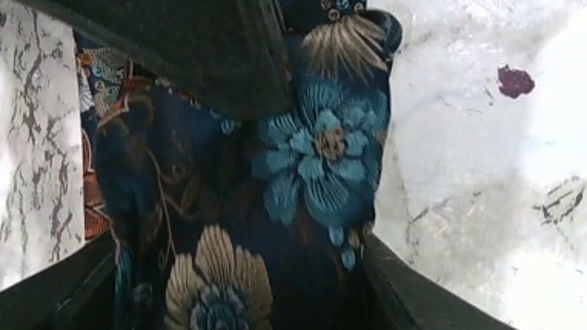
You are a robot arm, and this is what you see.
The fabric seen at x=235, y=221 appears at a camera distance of 11 centimeters.
